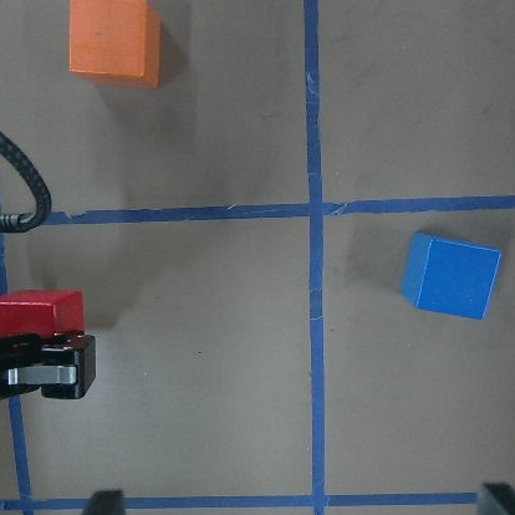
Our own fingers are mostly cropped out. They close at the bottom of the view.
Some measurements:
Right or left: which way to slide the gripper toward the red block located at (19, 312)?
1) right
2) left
2)
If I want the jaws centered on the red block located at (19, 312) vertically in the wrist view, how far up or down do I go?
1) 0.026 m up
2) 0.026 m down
1)
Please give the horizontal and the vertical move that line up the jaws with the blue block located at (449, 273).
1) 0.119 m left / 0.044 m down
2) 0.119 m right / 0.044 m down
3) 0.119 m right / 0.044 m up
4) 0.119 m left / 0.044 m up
3)
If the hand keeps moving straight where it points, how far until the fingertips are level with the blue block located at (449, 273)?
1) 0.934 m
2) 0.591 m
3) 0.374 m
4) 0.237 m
4)
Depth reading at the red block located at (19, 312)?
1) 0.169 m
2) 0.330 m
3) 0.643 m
2)
